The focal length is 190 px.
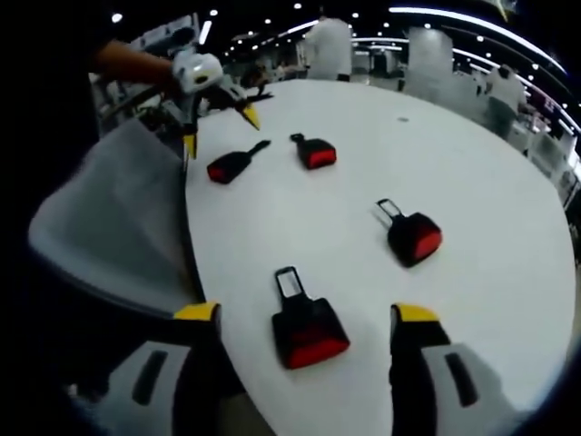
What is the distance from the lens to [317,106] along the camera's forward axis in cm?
59.0

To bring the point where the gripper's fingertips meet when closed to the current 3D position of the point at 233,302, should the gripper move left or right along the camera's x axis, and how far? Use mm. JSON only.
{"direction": "left", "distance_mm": 65}

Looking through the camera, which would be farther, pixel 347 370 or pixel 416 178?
pixel 416 178

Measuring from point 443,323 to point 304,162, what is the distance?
29.5cm

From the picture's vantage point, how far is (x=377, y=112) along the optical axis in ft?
1.698

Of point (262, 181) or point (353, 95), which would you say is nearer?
point (262, 181)

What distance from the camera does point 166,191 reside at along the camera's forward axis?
292mm

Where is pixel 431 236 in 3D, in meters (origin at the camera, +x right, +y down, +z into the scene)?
(0.131, 0.013, 0.153)

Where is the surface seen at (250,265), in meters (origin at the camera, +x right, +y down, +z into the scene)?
(-0.049, 0.045, 0.194)

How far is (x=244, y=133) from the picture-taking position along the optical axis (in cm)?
46.5

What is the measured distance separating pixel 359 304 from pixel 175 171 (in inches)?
17.46

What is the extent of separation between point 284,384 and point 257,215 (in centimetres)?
19.5

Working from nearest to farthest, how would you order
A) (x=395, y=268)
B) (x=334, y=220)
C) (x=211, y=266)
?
(x=395, y=268)
(x=211, y=266)
(x=334, y=220)

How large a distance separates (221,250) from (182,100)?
28.4cm

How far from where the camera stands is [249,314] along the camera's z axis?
0.518 feet

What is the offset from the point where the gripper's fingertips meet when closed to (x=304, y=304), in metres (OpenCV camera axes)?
(0.002, 0.000, 0.012)

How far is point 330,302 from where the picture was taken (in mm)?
160

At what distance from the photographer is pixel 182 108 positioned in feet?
0.844

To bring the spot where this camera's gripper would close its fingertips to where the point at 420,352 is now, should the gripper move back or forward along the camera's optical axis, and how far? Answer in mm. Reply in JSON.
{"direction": "back", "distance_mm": 74}

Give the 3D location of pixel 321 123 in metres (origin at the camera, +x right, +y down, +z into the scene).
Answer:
(0.066, -0.266, 0.458)

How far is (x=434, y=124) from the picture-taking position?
0.457 metres

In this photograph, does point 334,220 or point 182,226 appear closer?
point 334,220

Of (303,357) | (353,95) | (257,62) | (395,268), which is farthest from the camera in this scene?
(257,62)

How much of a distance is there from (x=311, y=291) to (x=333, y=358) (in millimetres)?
66

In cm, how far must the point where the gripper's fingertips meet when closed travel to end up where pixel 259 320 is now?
5.3

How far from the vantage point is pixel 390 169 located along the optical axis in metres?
0.287

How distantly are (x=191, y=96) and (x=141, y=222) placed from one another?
0.763 ft
